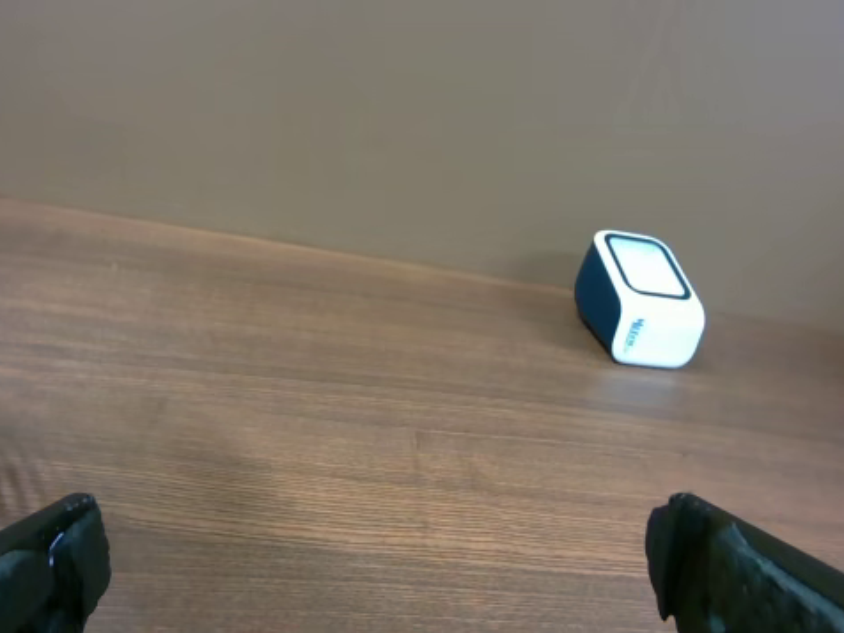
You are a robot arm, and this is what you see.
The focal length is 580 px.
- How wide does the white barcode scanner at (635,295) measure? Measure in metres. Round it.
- 0.12 metres
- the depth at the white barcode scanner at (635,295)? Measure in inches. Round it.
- 20 inches
